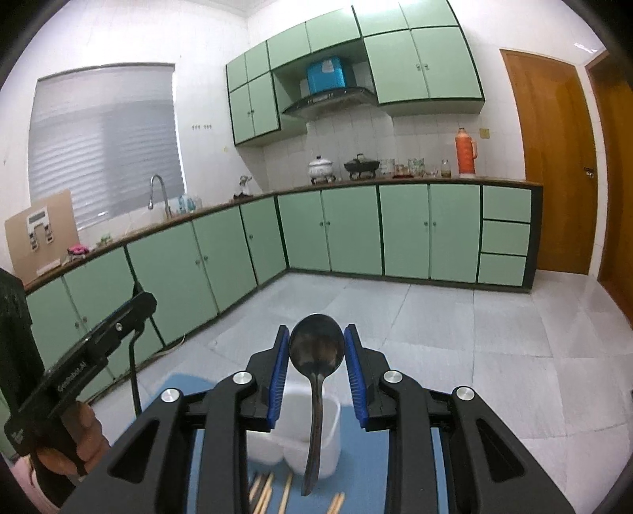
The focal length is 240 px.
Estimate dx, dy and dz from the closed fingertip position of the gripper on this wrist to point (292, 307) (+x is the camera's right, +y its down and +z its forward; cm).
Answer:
(-16.9, 23.7, 158.2)

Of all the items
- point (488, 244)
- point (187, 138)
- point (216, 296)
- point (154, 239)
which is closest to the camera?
point (154, 239)

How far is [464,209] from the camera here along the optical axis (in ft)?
4.389

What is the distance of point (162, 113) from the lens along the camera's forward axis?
148.9cm

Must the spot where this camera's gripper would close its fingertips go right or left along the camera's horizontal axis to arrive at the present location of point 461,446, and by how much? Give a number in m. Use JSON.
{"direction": "right", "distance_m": 0.039}

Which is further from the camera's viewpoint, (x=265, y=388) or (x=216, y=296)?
(x=216, y=296)

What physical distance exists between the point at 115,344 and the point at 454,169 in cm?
200.5

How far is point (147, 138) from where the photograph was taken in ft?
4.721

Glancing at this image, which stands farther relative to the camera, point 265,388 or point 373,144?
point 373,144

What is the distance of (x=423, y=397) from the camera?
0.215 feet

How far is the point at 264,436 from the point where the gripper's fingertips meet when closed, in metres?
0.164

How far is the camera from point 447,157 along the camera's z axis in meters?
1.688

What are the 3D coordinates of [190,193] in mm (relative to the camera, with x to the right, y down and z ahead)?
(-1135, -681, 1897)

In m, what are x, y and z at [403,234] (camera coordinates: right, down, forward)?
(0.621, -0.245, 1.646)

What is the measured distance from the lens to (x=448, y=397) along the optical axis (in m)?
0.067

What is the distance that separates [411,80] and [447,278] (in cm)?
146.3

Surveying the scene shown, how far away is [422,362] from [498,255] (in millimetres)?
955

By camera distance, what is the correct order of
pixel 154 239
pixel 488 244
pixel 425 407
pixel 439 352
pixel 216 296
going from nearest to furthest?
pixel 425 407, pixel 439 352, pixel 154 239, pixel 488 244, pixel 216 296

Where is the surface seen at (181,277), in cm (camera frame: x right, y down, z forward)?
(-86.0, 5.3, 137.9)

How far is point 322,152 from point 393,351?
1.975m

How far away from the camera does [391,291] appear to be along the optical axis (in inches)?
66.75

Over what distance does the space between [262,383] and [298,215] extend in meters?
2.041

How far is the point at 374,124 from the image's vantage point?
1.891m

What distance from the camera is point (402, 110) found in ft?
5.069

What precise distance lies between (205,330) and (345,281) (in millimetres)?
1158

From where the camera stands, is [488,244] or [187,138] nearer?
[488,244]

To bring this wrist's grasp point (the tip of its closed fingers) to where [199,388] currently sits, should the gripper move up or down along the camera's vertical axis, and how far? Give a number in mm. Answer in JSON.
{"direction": "down", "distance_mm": 208}
